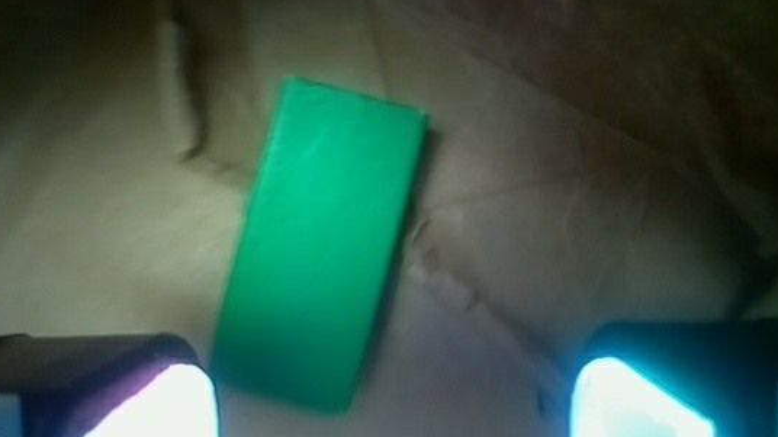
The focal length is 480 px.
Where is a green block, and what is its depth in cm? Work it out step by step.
Position in the image: (322, 244)
Endpoints: (278, 400), (363, 95)
Size in the image = sqrt((363 - 278)^2 + (400 - 95)^2) = 317 px
True size ≈ 6.3 cm
Depth = focal length * true size / size in the image = 480 * 6.3 / 317 = 9.5 cm
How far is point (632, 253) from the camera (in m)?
0.11
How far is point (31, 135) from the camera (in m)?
0.11
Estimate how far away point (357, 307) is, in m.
0.09
